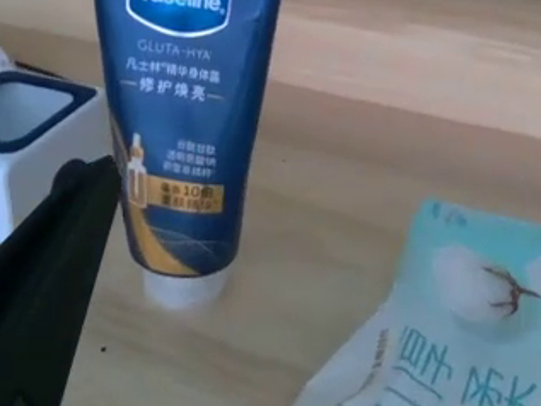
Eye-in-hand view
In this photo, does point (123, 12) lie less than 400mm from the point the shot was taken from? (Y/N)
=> Y
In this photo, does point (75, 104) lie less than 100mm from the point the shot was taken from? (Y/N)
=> N
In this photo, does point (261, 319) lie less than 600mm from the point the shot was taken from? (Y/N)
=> Y
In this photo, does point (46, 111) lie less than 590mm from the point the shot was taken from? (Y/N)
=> Y
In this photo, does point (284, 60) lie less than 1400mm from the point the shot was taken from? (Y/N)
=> Y
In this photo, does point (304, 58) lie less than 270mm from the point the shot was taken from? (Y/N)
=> N
